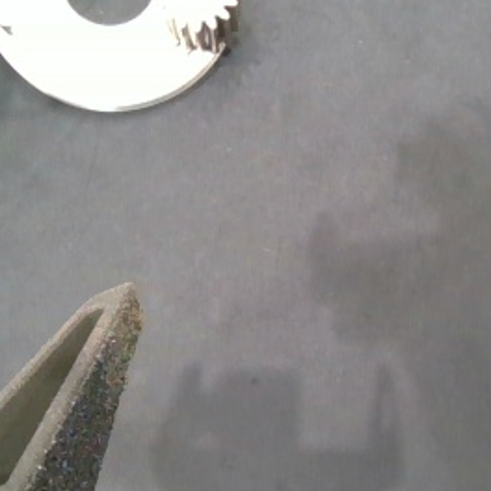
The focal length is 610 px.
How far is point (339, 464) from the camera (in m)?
0.33
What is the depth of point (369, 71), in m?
0.34
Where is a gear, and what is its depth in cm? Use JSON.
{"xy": [198, 38], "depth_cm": 31.3}
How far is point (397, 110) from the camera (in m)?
0.34
